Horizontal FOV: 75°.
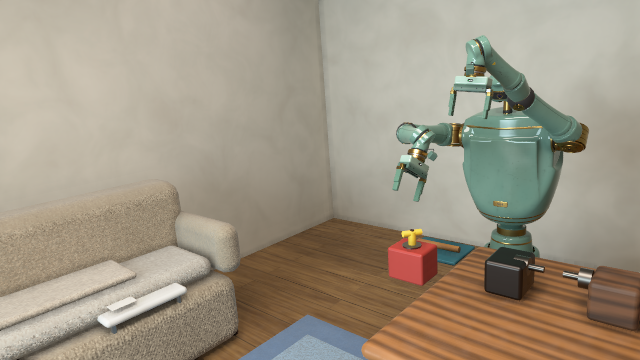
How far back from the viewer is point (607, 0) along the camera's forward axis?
8.728 ft

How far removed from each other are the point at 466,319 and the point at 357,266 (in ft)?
7.35

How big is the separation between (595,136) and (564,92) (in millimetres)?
363

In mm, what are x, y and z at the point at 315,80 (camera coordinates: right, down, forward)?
(-45, -998, 4225)

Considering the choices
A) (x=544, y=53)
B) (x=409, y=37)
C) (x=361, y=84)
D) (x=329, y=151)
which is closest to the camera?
(x=544, y=53)

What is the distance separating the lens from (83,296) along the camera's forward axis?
202.0cm

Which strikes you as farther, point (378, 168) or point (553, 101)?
point (378, 168)

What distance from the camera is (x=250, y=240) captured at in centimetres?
378.1

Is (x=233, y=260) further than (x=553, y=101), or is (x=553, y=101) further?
(x=553, y=101)

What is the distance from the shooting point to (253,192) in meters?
3.76

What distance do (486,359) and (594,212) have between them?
2.50 metres

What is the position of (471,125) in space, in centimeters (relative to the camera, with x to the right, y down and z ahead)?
(67.1, -24.1, 186.5)

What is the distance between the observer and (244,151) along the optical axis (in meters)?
3.64

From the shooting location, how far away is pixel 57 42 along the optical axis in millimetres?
2518

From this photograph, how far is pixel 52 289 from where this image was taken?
6.774 ft

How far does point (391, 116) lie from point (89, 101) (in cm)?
244.4

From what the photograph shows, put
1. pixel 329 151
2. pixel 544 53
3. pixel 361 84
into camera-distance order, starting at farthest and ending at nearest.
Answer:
pixel 329 151, pixel 361 84, pixel 544 53

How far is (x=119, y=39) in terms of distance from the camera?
9.127 ft

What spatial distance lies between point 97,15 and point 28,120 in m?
0.79

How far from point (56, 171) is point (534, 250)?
272.3 cm

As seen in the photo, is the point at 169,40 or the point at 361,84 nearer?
the point at 169,40

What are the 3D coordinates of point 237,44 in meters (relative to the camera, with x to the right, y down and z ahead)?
(-0.682, -1.121, 3.484)

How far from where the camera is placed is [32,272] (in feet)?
6.93
